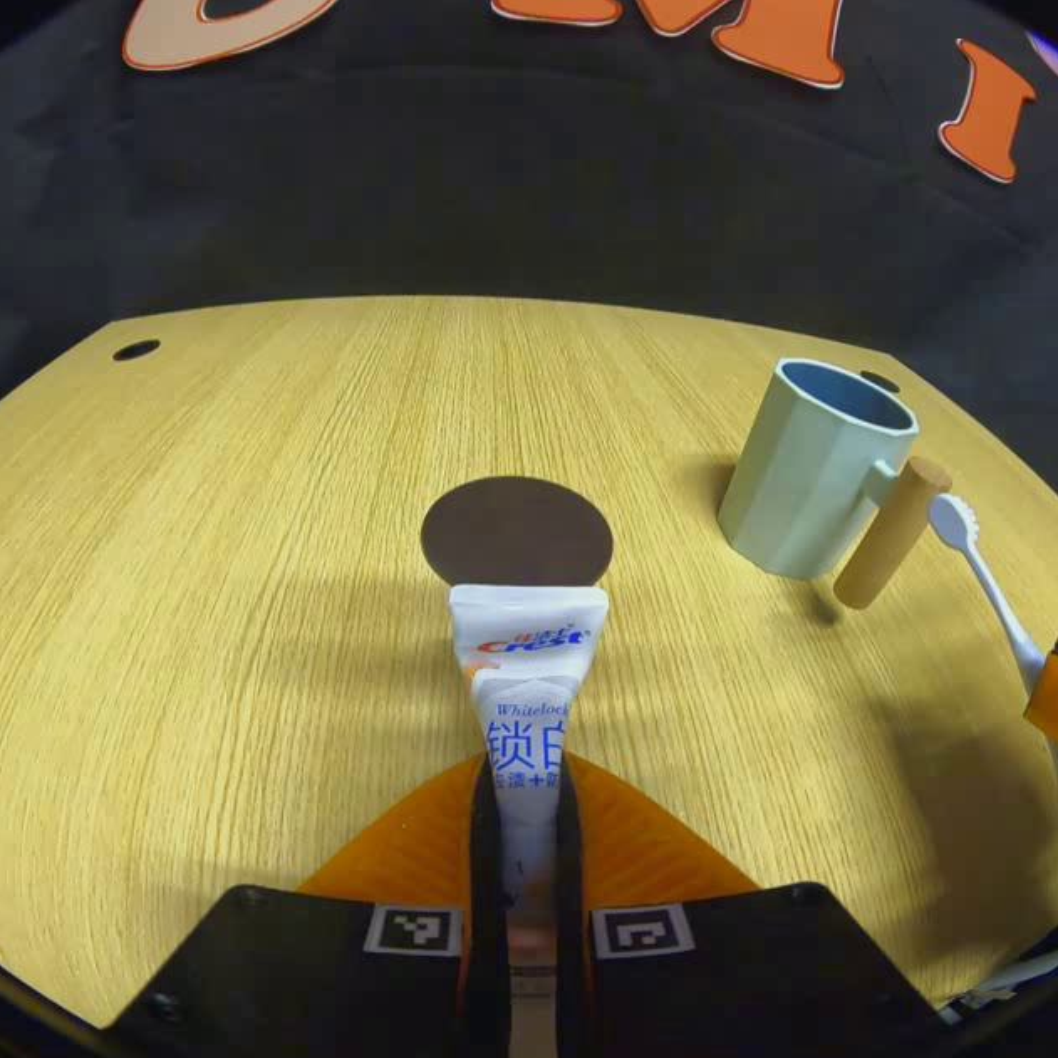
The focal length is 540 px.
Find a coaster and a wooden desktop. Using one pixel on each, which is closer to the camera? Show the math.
Coaster: at (517, 532), depth ≈ 28.7 cm
Wooden desktop: at (121, 622), depth ≈ 21.0 cm
Comparison: 21.0 < 28.7
Answer: wooden desktop
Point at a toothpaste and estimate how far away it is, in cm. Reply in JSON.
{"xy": [525, 681], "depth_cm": 14.2}
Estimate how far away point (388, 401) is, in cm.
39.7
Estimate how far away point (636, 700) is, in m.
0.212
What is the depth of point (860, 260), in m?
0.571
